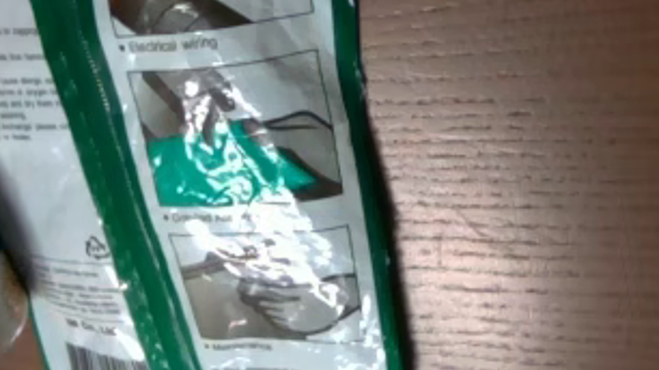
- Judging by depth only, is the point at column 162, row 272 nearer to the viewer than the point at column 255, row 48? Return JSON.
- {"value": false}
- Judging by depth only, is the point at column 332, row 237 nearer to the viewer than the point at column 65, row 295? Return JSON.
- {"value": true}
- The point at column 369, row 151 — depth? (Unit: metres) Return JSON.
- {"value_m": 0.191}
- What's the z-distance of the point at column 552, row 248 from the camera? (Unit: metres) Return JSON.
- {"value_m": 0.189}
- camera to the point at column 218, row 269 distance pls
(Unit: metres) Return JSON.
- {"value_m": 0.201}
